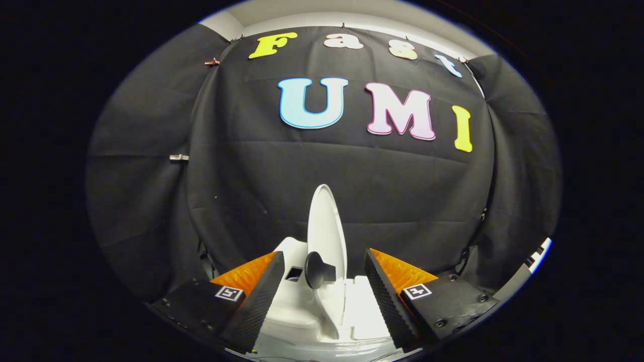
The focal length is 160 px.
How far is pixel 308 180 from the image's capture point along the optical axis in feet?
2.326

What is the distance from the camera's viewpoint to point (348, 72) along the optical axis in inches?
24.61

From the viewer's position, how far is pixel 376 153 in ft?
2.272

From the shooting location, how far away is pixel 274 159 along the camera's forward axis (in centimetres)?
68.9

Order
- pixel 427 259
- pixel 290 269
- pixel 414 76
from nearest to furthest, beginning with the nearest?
1. pixel 290 269
2. pixel 414 76
3. pixel 427 259

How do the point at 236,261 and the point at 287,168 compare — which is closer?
the point at 287,168

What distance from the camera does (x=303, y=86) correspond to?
2.077ft

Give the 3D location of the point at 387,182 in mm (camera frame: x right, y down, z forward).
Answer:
(278, -28, 710)

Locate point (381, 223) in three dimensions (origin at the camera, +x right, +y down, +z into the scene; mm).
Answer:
(261, 195, 737)

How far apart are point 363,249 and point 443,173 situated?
60.8 cm

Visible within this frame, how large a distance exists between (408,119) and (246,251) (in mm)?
1168

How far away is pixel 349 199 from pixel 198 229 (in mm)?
892

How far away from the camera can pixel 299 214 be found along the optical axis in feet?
2.399

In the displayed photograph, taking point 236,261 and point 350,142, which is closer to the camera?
point 350,142

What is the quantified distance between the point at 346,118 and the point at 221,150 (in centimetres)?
62.7

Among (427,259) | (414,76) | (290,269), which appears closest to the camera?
(290,269)

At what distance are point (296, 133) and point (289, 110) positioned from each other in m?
0.137

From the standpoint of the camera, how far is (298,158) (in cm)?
69.3

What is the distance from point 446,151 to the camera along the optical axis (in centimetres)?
67.7

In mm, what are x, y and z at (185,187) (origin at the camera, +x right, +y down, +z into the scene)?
(-794, -3, 683)

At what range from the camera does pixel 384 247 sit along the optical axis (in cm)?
75.7

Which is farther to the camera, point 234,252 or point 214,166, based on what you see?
point 234,252

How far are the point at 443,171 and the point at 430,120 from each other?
0.311 m
